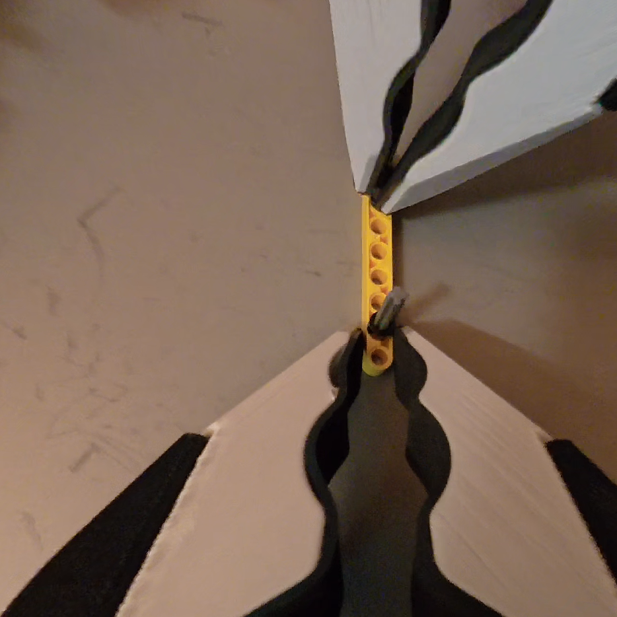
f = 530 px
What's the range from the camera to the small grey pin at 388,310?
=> 0.133m
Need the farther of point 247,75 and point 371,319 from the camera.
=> point 247,75
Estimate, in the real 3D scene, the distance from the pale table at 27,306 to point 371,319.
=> 0.089m
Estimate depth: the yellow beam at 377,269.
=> 0.156m
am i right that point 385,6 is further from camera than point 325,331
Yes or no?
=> no
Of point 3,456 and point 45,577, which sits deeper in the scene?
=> point 3,456
